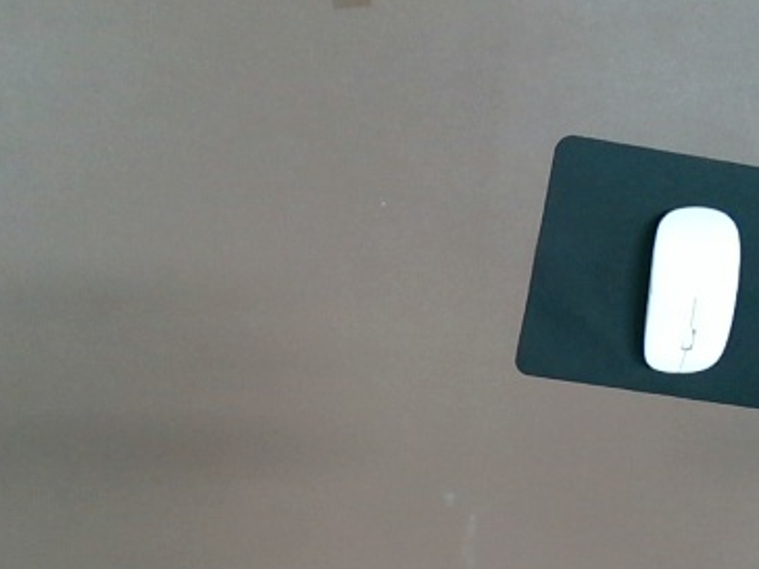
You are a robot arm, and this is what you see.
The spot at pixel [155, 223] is 0 in above the table.
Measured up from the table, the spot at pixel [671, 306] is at 1 in.
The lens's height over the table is 22 in.
